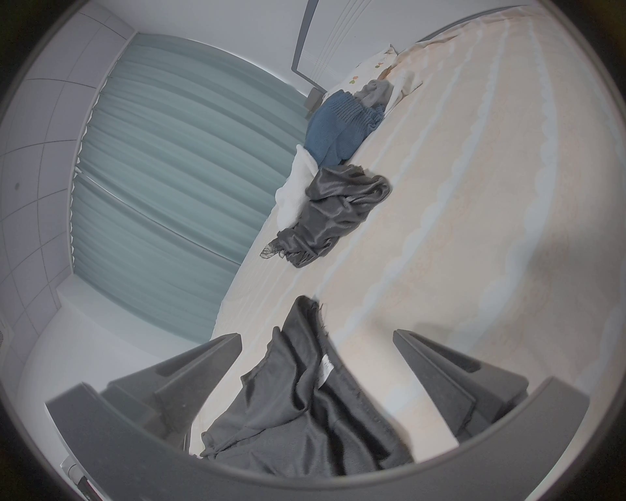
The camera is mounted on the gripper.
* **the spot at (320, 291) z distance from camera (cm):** 21.7
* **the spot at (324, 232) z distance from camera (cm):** 23.0
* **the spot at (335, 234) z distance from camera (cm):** 22.6
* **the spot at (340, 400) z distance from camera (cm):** 10.9
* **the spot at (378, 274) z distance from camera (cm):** 15.1
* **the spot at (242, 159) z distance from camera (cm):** 129.7
